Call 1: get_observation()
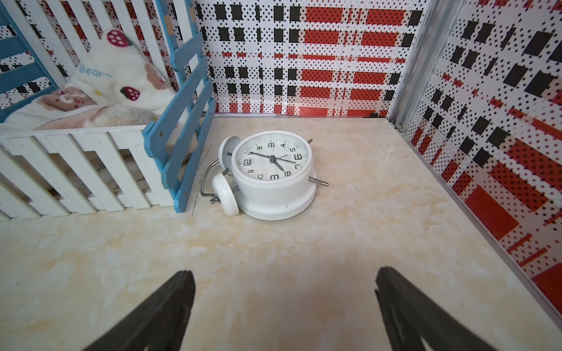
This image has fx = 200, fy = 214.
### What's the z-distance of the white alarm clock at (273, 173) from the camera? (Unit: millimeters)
The camera is 230 millimeters from the white alarm clock at (273, 173).

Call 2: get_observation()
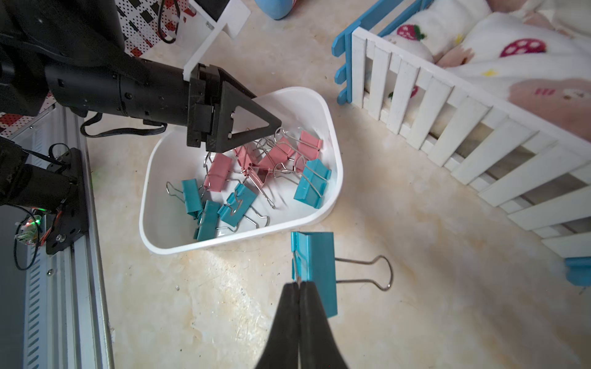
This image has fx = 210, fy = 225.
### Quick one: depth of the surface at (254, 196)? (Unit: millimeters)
Looks like 285 millimeters.

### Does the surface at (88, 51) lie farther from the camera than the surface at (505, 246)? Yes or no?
no

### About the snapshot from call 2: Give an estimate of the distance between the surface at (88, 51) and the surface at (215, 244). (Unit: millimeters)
Straight line: 178 millimeters.

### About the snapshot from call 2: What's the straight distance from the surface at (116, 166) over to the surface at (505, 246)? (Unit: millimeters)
Somewhere around 589 millimeters.

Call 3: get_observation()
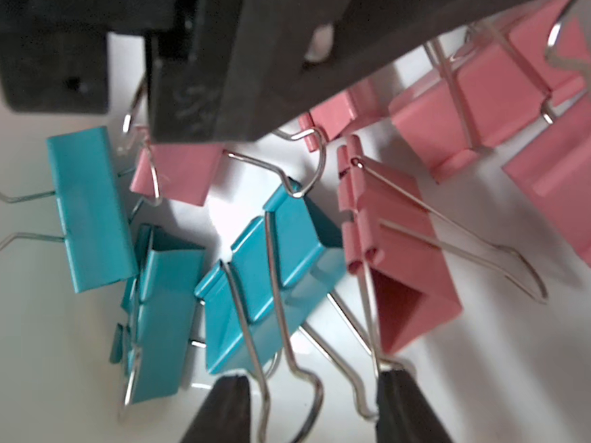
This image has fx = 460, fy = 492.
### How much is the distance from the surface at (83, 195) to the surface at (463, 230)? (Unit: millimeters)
Approximately 123 millimeters.

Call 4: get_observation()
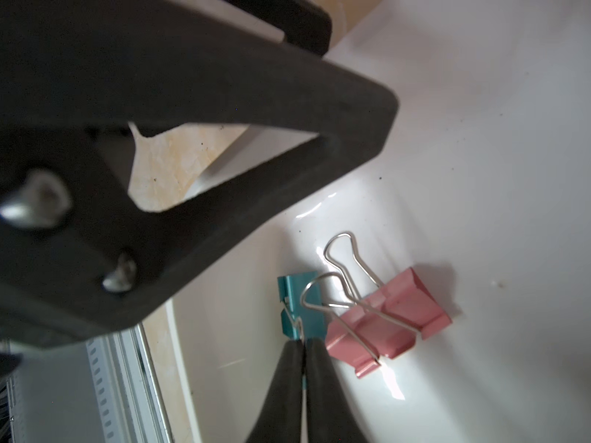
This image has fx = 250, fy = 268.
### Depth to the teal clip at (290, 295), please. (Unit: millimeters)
The teal clip at (290, 295) sits about 138 millimeters away.

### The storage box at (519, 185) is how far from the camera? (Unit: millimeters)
That's 93 millimeters.

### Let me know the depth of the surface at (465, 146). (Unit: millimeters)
102 millimeters from the camera.

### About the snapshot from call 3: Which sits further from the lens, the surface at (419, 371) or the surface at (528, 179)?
The surface at (419, 371) is more distant.

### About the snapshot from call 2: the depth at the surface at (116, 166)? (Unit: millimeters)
That's 393 millimeters.

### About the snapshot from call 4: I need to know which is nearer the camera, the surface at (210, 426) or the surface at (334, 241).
Closer: the surface at (210, 426)

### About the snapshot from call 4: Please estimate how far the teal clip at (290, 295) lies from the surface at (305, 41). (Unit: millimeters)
110 millimeters or so.

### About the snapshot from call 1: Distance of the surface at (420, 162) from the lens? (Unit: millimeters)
It's 326 millimeters away.

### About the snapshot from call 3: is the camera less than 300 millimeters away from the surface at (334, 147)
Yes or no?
yes

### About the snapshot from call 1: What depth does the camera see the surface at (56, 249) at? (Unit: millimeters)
Looks like 208 millimeters.

